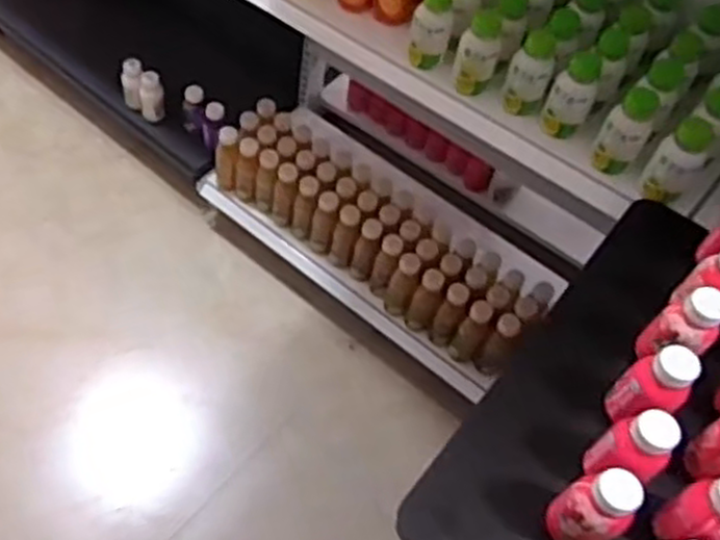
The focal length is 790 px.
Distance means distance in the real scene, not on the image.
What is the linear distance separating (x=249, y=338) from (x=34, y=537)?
62.8 cm

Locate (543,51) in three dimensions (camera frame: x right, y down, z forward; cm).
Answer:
(25.9, -31.3, 117.8)

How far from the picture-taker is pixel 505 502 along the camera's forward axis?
859mm

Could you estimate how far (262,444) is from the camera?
1727 mm

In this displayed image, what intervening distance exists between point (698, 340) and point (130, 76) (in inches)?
57.65

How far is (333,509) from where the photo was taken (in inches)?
66.48

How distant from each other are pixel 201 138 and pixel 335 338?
22.86 inches

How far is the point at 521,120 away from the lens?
124.7cm

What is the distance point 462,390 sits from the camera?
5.631ft

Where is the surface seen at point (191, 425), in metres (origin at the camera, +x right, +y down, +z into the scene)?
(-0.376, 0.346, 1.719)

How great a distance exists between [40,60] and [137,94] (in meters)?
0.453

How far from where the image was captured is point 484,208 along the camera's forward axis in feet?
6.450

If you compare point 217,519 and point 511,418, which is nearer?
point 511,418

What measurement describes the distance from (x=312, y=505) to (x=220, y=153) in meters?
0.813

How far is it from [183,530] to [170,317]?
0.489 m

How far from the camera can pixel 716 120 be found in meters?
1.127

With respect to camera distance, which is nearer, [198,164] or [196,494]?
[196,494]

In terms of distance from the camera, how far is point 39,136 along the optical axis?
2026 mm

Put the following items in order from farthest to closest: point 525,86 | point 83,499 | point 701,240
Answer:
point 83,499 > point 525,86 > point 701,240

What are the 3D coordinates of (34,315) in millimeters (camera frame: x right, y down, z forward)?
(-748, 105, 1735)

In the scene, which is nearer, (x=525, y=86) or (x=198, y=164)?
(x=525, y=86)

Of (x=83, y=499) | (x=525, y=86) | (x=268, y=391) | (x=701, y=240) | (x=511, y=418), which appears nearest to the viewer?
(x=511, y=418)

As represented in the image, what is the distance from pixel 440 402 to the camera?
1747mm
